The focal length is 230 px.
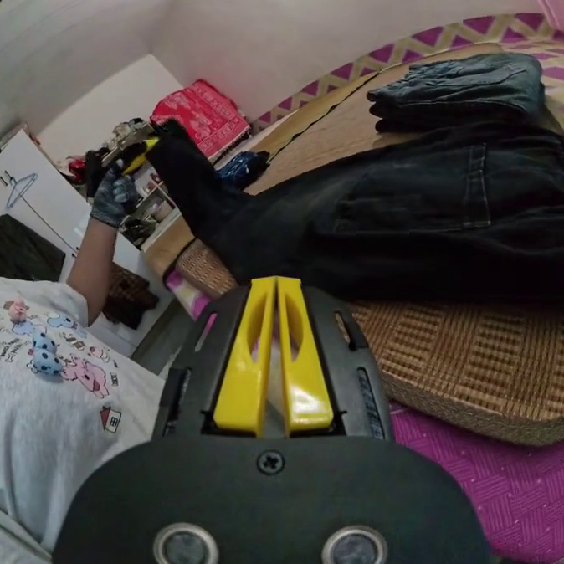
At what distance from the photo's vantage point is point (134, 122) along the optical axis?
1921 mm

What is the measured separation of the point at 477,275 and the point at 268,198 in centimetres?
44.2

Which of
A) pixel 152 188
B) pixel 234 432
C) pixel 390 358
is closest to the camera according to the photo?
pixel 234 432

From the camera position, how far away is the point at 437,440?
0.108 meters

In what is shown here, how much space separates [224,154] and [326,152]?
2.343 meters

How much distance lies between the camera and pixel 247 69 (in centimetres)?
178.3

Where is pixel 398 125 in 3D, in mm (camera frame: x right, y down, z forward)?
(219, -291, 354)

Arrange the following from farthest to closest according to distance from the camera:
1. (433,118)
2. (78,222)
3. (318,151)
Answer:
(78,222) → (318,151) → (433,118)

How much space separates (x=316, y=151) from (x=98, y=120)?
9.444ft

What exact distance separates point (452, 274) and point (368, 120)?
21.97 inches

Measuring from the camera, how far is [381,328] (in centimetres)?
17.0

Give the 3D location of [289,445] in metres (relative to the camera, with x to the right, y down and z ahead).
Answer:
(0.002, 0.038, 0.048)

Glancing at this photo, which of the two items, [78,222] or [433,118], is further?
[78,222]

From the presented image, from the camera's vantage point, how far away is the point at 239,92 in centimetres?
210.2

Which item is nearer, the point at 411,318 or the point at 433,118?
the point at 411,318

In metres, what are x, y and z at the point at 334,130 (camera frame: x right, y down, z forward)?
(0.157, -0.447, 0.611)

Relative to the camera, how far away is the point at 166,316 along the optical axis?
227.9cm

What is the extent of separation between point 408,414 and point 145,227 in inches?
95.12

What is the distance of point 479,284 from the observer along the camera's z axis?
124 mm

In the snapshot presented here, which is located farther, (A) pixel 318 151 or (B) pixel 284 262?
(A) pixel 318 151

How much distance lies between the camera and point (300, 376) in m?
0.071

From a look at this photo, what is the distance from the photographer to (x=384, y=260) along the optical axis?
17.9cm

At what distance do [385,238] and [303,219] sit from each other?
6.18 inches
